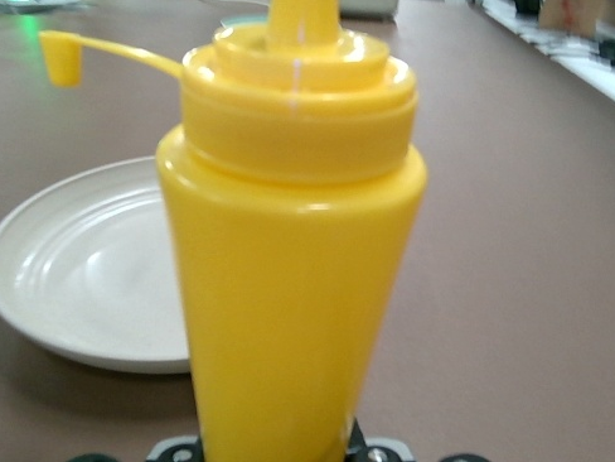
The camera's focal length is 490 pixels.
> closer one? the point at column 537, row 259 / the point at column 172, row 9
the point at column 537, row 259
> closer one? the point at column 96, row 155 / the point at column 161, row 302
the point at column 161, row 302
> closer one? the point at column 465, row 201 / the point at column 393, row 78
the point at column 393, row 78
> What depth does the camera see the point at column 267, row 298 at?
7.9 cm
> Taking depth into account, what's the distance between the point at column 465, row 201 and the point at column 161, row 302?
23.4 cm
